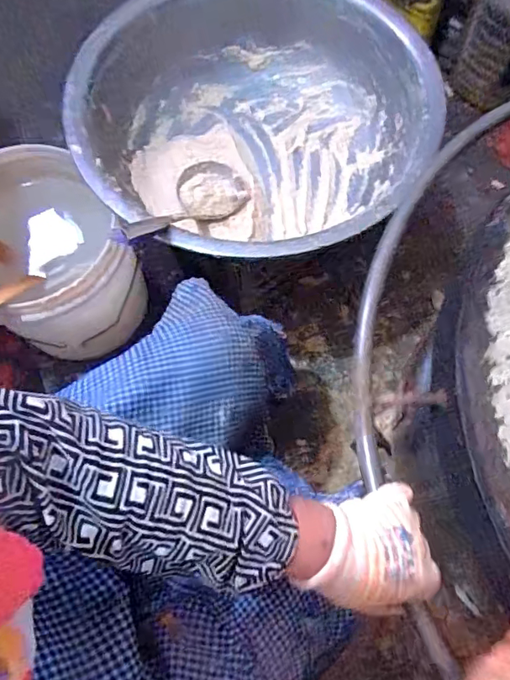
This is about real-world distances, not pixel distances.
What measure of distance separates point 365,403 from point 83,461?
0.830ft

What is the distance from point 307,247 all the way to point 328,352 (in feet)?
1.286

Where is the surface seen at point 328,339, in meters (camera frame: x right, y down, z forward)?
(0.152, 0.000, 1.018)

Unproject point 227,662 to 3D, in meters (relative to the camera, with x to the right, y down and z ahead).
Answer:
(-0.020, 0.253, 0.395)

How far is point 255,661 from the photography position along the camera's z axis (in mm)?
406

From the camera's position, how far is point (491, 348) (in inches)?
17.45

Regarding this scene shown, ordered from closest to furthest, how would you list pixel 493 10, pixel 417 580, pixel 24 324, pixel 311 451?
pixel 417 580 → pixel 24 324 → pixel 311 451 → pixel 493 10

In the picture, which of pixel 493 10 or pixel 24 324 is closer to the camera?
pixel 24 324

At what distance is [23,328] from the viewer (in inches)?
27.82

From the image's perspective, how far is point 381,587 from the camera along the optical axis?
1.241 ft

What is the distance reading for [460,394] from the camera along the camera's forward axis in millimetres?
433

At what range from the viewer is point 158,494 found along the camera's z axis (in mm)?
330

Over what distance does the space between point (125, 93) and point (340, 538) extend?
78.0cm

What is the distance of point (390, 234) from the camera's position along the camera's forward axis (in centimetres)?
52.7

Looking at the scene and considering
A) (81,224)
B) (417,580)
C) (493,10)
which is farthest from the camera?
(493,10)

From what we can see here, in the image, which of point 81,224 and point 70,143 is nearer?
point 70,143

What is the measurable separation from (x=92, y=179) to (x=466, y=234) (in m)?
0.481

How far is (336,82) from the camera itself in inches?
35.59

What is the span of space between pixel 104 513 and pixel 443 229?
15.71 inches

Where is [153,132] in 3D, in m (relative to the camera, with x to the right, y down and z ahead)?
(-0.168, -0.350, 0.895)

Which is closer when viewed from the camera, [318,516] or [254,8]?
[318,516]

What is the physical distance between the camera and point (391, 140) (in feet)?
2.697

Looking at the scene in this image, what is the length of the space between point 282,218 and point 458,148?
1.067ft
